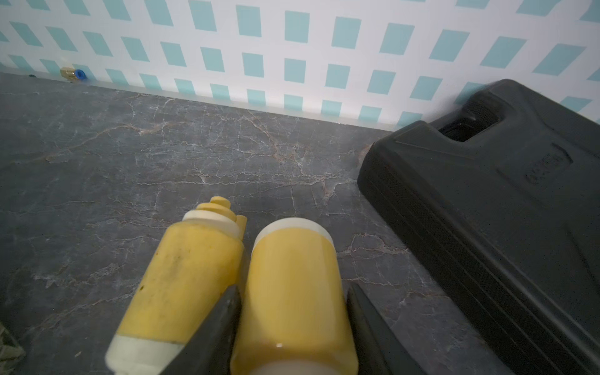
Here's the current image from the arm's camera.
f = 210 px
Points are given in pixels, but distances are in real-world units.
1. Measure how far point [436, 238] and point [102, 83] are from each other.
approx. 20.9 in
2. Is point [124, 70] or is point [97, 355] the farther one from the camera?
point [124, 70]
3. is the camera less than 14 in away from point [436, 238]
yep
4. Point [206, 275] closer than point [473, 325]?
yep
